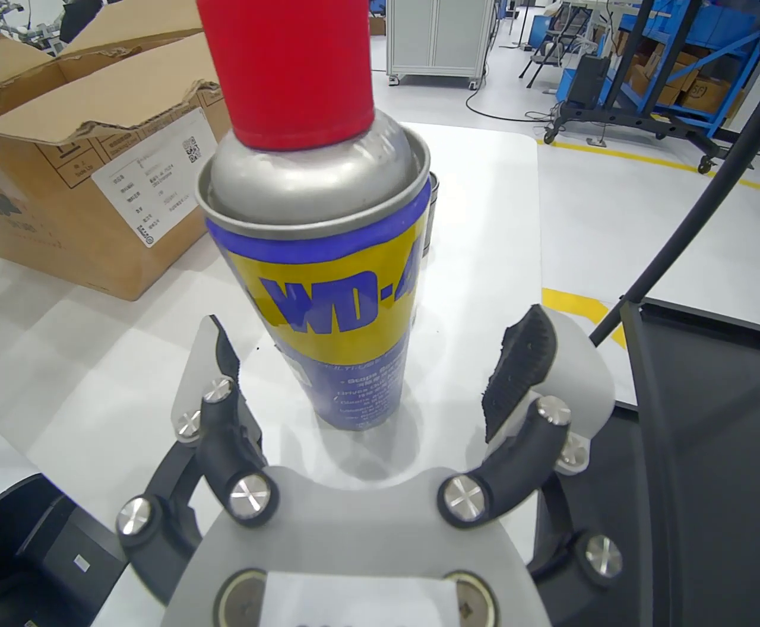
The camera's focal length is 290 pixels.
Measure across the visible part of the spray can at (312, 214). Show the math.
Actual size ≈ 5.3 cm
Endpoints: (205, 214), (426, 214)
Size in pixels = 426 − 205 = 221 px
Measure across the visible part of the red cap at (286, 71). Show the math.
Actual size ≈ 3.1 cm
Endpoints: (218, 76), (369, 67)
Size in pixels = √((369 − 218)² + (76 − 67)²) = 151 px
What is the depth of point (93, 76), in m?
0.174
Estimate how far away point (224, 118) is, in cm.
29.5
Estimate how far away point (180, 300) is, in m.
0.258
